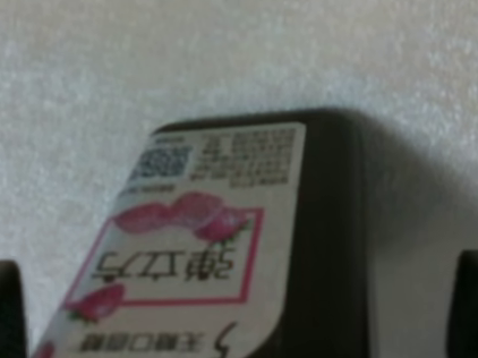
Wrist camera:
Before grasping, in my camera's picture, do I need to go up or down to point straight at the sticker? Up, in its own frame.
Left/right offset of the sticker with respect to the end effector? That's 0.009 m to the left.
